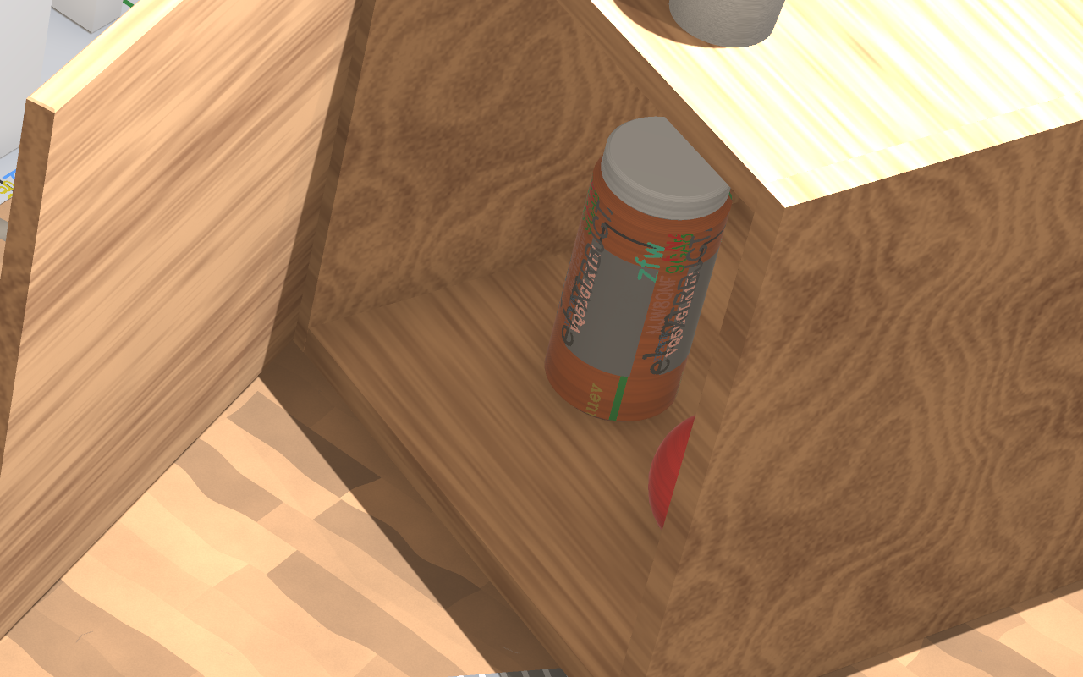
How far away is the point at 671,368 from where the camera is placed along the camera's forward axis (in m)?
2.17

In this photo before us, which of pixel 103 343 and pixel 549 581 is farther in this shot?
pixel 549 581

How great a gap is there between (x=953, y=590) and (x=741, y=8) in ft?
1.23

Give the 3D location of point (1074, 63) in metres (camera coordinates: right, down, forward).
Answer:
(0.237, -0.122, 1.943)

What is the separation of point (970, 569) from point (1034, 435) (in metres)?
0.09

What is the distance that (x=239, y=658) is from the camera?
2041mm

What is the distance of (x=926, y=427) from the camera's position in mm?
2009

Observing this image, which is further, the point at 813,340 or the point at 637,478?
the point at 637,478

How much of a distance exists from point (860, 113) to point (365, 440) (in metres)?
0.39

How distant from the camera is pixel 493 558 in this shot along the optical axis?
6.896 feet

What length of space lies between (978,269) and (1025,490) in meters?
0.19

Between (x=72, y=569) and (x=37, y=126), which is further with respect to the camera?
(x=72, y=569)

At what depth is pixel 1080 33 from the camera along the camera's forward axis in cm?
196.1

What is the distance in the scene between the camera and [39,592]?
2.04 meters

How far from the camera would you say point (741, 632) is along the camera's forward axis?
2.04 meters

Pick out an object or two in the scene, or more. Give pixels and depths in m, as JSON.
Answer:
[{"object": "jar", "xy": [637, 274], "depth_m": 2.117}]

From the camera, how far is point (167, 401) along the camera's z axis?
6.815 ft

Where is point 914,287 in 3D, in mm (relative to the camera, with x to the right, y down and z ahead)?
(164, -23, 1924)
